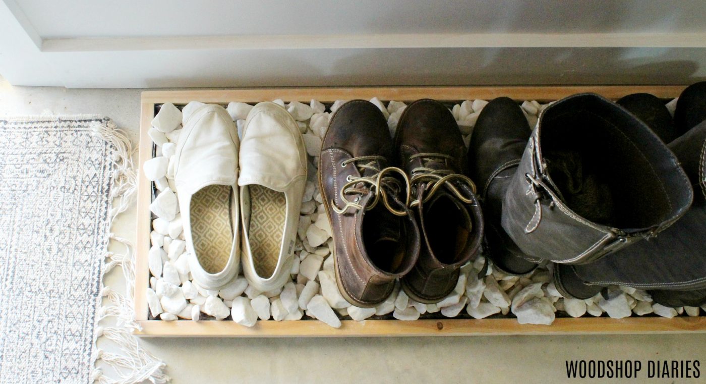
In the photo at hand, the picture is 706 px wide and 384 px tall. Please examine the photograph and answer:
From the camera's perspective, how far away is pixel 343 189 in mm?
891

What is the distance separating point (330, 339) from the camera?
1040 millimetres

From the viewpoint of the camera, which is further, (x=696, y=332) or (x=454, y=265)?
(x=696, y=332)

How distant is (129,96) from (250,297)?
22.7 inches

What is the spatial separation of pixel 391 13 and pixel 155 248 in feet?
2.24

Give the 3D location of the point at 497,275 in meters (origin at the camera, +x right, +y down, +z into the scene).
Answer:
(0.30, 0.17, 0.99)

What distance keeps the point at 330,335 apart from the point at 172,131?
0.56 metres

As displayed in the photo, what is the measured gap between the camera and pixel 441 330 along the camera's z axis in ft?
3.19

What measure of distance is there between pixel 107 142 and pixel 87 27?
0.26m

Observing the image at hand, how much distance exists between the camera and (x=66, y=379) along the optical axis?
39.4 inches

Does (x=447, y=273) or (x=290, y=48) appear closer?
(x=447, y=273)

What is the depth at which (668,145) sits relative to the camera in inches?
32.4

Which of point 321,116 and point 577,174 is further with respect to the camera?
point 321,116

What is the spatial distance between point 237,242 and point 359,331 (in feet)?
1.01

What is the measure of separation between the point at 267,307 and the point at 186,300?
0.17 meters

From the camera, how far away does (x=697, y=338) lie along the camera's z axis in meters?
1.06

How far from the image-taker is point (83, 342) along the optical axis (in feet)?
3.34

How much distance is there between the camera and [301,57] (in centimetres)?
103

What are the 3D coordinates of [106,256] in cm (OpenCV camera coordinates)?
(-54, 14, 105)

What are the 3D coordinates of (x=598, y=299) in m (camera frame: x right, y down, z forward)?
(0.52, 0.23, 1.01)

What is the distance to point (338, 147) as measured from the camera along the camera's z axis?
98 centimetres
